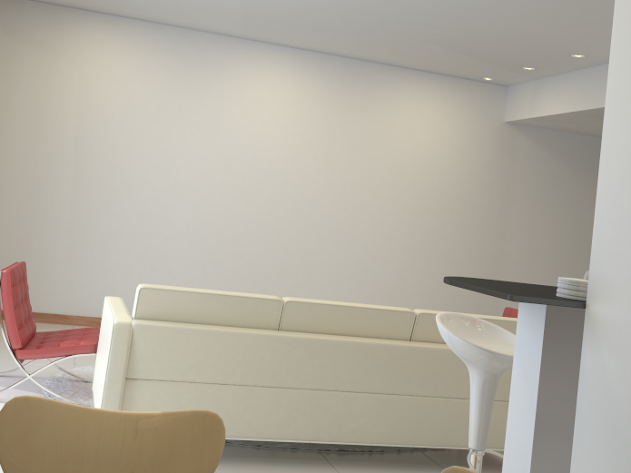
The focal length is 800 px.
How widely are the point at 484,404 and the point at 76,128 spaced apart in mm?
5759

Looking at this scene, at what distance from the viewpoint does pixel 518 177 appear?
9.58 metres

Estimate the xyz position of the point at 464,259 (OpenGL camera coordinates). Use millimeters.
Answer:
(1726, -256, -9426)

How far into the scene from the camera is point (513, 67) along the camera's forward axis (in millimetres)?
8412

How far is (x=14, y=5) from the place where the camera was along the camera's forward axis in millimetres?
7808

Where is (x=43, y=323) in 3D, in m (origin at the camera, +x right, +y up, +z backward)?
(-2.70, -0.86, -8.05)

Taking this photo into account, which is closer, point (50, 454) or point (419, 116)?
point (50, 454)

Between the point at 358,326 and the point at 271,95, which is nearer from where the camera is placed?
the point at 358,326

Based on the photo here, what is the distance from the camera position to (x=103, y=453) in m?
1.91

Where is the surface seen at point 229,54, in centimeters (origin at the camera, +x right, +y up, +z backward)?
(-93, 195, -847)

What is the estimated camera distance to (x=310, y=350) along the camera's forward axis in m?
4.41

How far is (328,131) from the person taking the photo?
885 cm

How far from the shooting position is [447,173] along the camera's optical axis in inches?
366

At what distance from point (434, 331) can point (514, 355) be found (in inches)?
55.5

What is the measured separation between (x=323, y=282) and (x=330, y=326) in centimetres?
442

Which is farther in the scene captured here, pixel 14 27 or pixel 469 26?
pixel 14 27

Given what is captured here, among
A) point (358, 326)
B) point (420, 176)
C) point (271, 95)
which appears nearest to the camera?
point (358, 326)

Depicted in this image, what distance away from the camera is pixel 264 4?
274 inches

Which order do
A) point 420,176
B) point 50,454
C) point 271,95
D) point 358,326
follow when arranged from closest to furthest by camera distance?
point 50,454 < point 358,326 < point 271,95 < point 420,176

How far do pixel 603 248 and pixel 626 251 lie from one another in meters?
0.11

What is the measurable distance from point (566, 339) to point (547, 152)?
272 inches

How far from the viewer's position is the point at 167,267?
8.42m

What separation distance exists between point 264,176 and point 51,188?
2.21m
